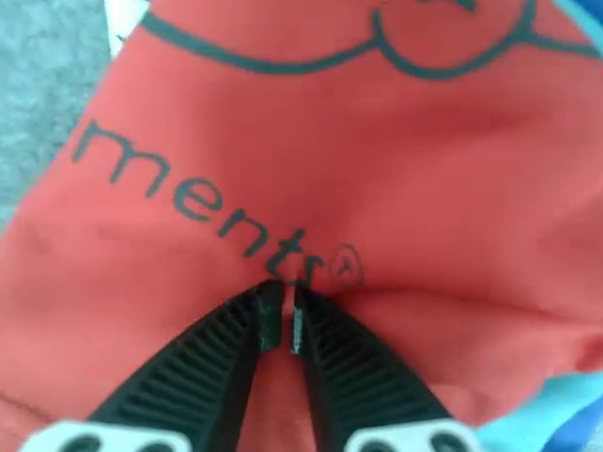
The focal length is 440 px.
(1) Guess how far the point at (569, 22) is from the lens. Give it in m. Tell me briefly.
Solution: Roughly 0.099 meters from the viewpoint.
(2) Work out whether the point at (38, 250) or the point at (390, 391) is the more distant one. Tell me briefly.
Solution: The more distant is the point at (38, 250).
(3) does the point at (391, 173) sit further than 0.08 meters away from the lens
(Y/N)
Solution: Y
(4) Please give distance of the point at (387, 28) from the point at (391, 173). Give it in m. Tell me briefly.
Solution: Straight line: 0.033 meters.
